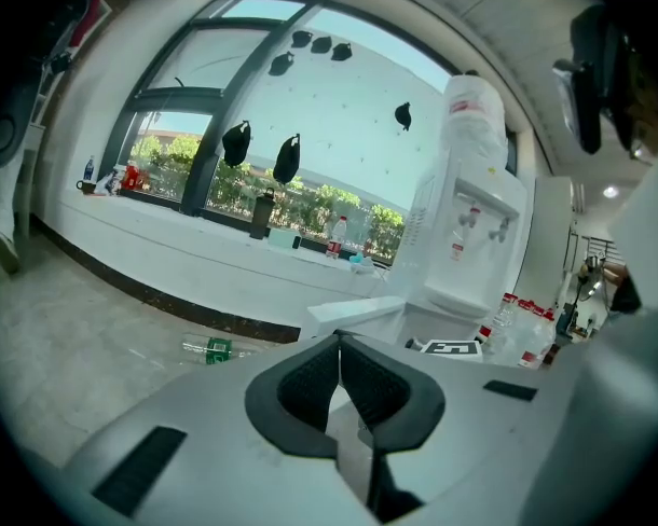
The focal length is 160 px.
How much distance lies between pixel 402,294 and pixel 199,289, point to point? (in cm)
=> approximately 71.3 cm
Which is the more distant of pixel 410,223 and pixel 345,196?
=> pixel 345,196
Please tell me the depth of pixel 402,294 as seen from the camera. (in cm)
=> approximately 42.5 cm
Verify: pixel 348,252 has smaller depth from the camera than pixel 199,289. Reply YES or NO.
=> NO
